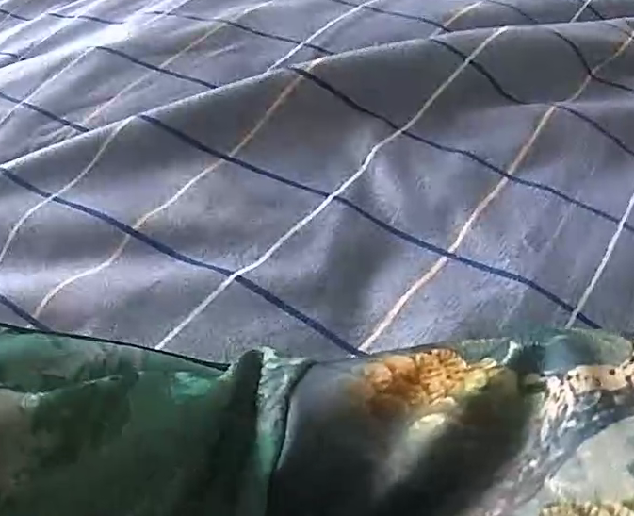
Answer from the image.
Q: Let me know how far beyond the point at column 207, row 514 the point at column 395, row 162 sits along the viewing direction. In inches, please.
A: 3.8
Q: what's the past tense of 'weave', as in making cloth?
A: Wove
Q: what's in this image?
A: A rumpled grey-blue cloth with white, orange and dark blue crossing lines fills most of the view, with a shiny, mostly green multicoloured fabric along the bottom.
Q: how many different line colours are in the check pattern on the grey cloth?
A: Three
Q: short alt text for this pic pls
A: Rumpled checked fabric beside green patterned fabric
